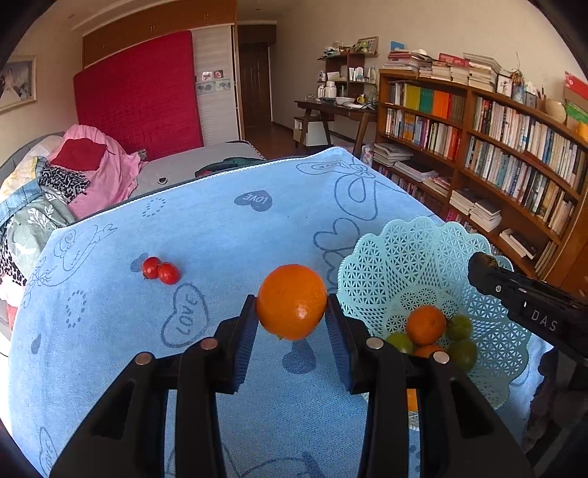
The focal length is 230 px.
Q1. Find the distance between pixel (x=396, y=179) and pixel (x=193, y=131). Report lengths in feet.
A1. 8.2

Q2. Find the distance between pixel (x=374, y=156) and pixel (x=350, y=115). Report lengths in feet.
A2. 1.3

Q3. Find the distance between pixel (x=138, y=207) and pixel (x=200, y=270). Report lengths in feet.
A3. 0.9

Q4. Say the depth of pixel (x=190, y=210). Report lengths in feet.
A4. 1.2

